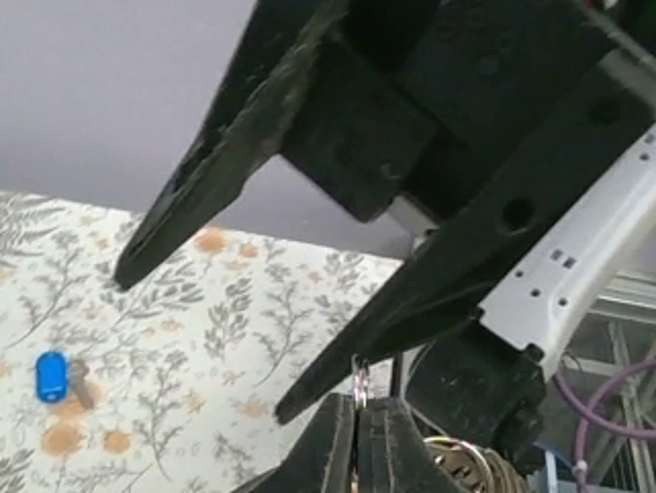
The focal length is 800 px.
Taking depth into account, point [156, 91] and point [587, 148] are 26 inches apart.
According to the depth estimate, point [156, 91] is 31 inches from the camera.
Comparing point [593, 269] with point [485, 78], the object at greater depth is point [593, 269].
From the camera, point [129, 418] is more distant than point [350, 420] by 19 inches.
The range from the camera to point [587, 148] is 7 inches.
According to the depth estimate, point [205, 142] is 8 inches from the camera.
